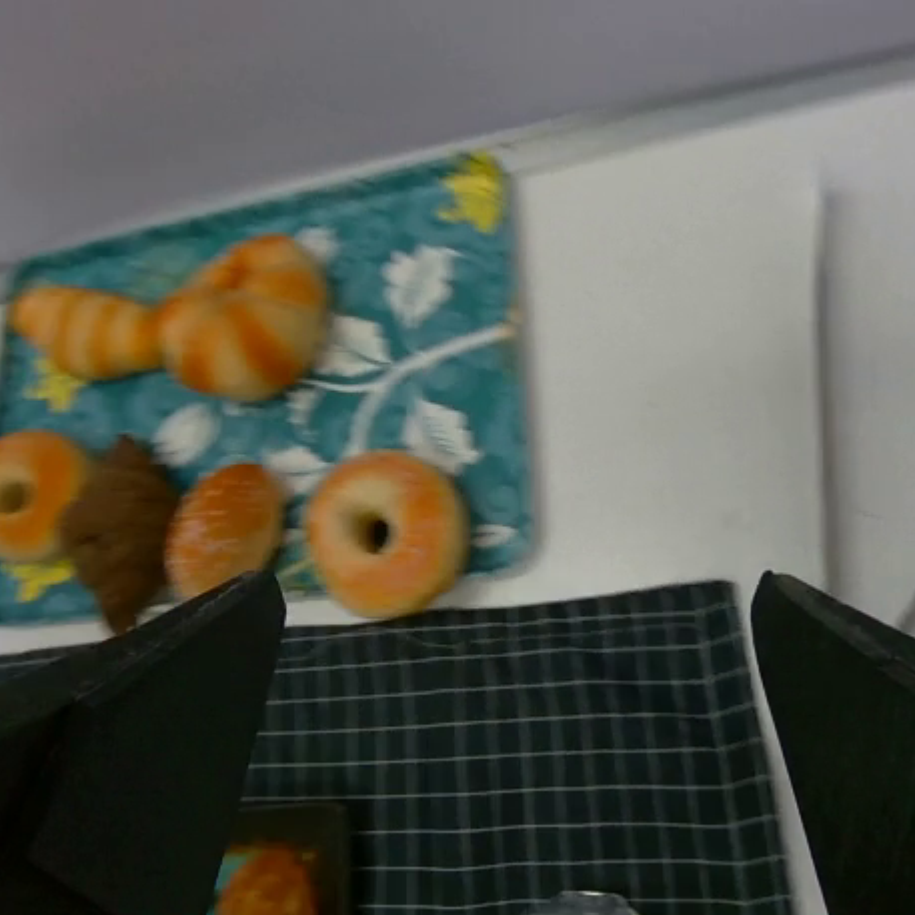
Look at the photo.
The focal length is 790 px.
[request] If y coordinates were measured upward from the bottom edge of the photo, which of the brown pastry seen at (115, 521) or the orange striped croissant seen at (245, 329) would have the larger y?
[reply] The orange striped croissant
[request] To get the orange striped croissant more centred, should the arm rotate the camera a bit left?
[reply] Yes
